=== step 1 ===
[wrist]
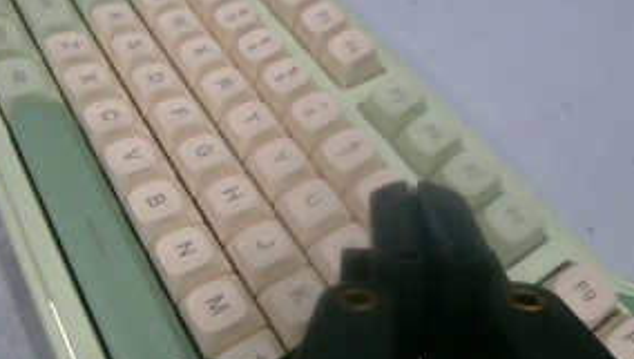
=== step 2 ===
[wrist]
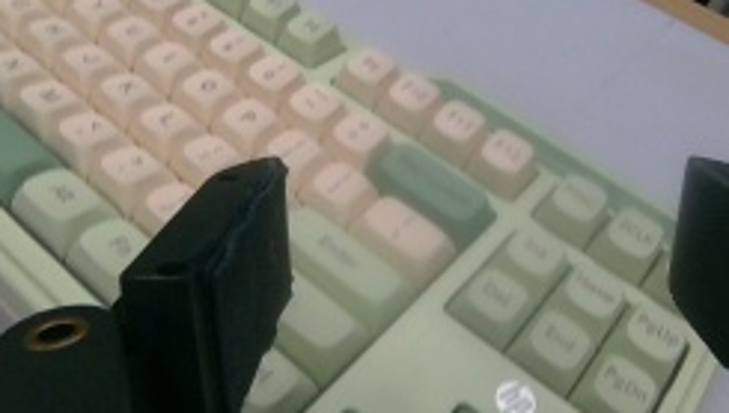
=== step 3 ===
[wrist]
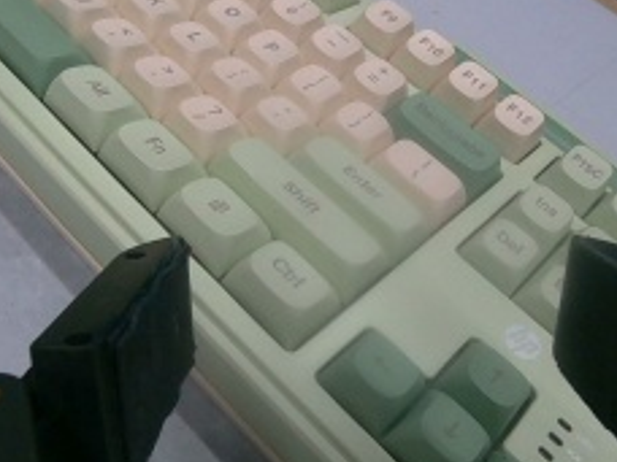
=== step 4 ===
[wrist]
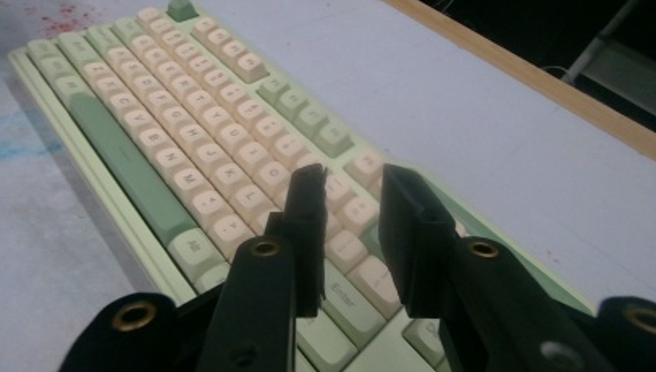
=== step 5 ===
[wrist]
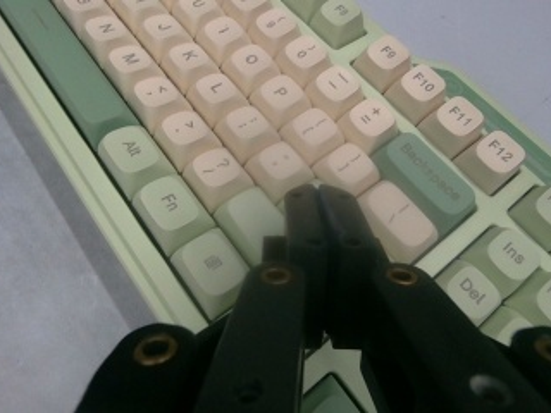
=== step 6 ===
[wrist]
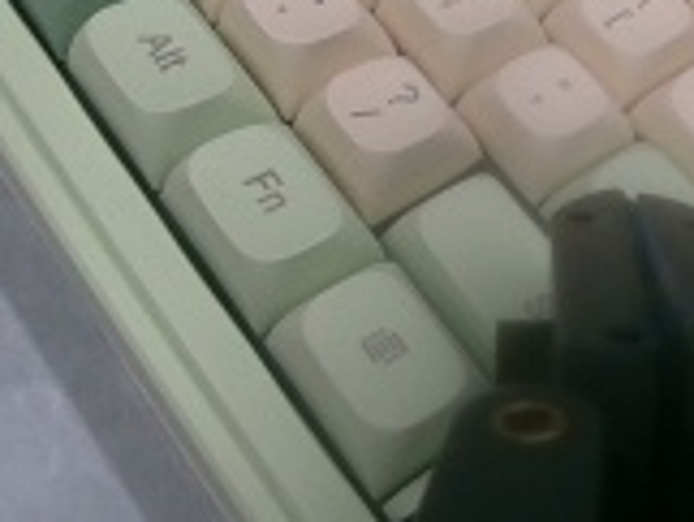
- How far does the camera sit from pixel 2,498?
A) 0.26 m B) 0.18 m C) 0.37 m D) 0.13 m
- D)
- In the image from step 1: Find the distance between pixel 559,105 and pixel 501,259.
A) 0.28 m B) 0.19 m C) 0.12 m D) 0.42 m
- C)
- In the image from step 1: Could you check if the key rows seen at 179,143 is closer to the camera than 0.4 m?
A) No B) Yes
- B)
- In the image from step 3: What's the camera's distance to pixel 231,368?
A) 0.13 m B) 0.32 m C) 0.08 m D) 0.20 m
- A)
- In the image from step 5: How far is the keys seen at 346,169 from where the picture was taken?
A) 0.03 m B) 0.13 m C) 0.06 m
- B)
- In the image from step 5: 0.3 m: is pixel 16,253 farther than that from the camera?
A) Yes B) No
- B)
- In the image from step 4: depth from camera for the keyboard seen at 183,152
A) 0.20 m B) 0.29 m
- A)
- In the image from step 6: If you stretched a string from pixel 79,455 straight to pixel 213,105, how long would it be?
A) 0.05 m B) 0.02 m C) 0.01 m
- A)
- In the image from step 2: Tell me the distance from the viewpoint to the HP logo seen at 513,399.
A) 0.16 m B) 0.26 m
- A)
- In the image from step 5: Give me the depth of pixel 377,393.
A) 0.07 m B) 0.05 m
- A)
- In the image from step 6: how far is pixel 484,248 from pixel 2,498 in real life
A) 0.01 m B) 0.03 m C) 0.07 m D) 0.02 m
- C)
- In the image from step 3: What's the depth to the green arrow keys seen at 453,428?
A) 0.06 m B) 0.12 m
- B)
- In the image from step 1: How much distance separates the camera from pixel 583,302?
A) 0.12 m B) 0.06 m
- A)
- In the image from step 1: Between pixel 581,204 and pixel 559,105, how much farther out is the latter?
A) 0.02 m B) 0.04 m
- B)
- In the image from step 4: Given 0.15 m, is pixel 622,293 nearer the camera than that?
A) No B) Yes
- A)
